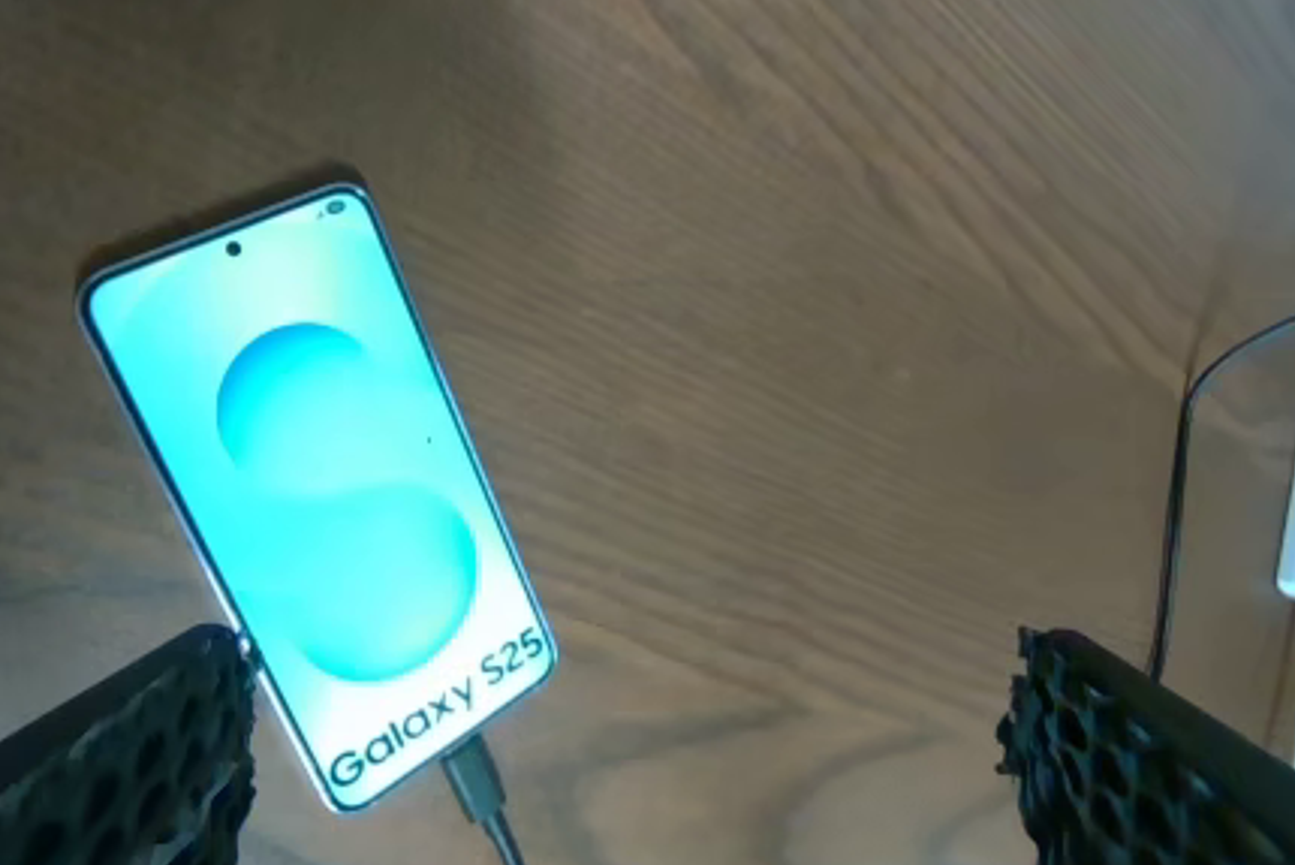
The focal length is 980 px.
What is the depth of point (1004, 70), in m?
0.404
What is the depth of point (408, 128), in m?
0.254
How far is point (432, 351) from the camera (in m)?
0.254
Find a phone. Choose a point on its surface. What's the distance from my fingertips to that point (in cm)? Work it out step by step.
Where the fingertips would meet: pixel (618, 686), depth ~ 9.5 cm
Phone: pixel (254, 333), depth ~ 22.5 cm
Ahead = object depth - fingertip depth = 22.5 - 9.5 = 13.0 cm
Right of the fingertips ~ -8.5 cm
Down from the fingertips ~ -3.5 cm
Total distance = sqrt(ahead**2 + right**2 + down**2) = sqrt(13.0**2 + (-8.5)**2 + (-3.5)**2) = 15.9 cm
